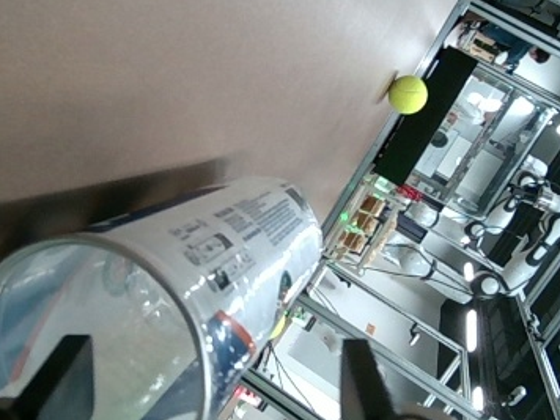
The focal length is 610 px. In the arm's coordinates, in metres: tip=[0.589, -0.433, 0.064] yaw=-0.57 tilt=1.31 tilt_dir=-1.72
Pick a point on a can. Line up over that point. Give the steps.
Can: at (178, 287)
Going straight down, the gripper lands at: (212, 383)
Gap right in the picture ~ 0.015 m, ignoring height (the point only appears left of the landing spot because of the viewpoint)
Gap up in the picture ~ 0.013 m
Picture right, in the arm's axes = (cos(yaw), sin(yaw)) = (cos(-0.57), sin(-0.57)) = (0.842, -0.540)
Picture up, in the arm's axes = (-sin(yaw), cos(yaw)) = (0.540, 0.842)
Move = gap right * picture right + gap up * picture up = 0.015 * (0.842, -0.540) + 0.013 * (0.540, 0.842) = (0.020, 0.003) m
New position = tip + move = (0.589, -0.433) + (0.020, 0.003) = (0.609, -0.430) m
Length of the move = sqrt(0.020**2 + 0.003**2) = 0.02022 m
Lined up before moving (within 0.02 m)? 0.02022 >= 0.02, so no
